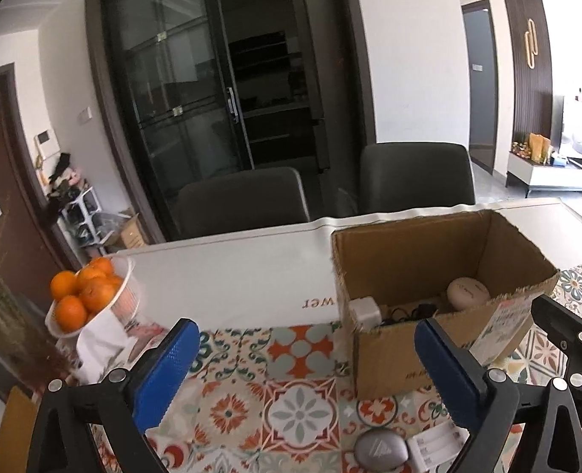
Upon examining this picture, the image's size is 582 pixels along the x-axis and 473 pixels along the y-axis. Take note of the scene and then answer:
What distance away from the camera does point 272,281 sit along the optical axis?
19.15 inches

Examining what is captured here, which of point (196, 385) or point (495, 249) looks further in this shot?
point (196, 385)

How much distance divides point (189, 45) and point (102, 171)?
997 mm

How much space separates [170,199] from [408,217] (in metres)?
1.606

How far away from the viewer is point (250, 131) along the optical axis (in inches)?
124.87

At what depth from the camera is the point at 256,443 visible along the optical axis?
0.239 m

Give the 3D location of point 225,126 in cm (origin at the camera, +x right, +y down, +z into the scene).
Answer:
(-39.2, -64.7, 141.0)

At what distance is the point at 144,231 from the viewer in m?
1.694

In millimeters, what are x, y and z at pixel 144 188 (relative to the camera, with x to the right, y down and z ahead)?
(-1032, -340, 1611)

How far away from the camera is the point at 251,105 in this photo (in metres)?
3.126

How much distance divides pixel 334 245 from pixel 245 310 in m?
0.228

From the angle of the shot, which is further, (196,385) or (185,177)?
(185,177)

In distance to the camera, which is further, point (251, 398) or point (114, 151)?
point (114, 151)

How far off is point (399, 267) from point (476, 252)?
13.0 cm

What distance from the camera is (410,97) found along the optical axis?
115.6 centimetres

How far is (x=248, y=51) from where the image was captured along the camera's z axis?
2709mm

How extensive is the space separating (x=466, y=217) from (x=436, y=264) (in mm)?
80

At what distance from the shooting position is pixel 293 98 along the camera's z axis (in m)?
3.077

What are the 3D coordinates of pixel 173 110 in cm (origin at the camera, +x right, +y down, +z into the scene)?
(-72.4, -77.0, 134.5)

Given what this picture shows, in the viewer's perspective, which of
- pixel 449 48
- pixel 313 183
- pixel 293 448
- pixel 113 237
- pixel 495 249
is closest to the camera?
pixel 293 448

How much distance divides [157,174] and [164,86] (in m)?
0.598

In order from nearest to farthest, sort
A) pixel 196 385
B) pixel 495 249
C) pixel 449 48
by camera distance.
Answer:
pixel 495 249 < pixel 196 385 < pixel 449 48

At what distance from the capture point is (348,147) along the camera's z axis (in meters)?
1.557
